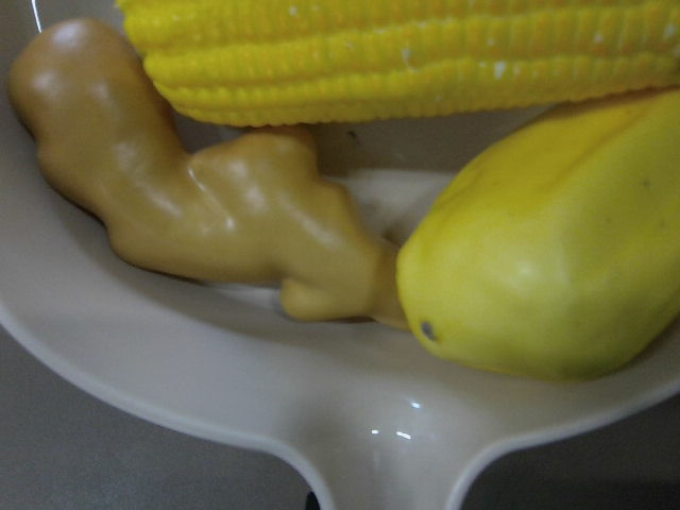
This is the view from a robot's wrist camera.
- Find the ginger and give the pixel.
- (213, 202)
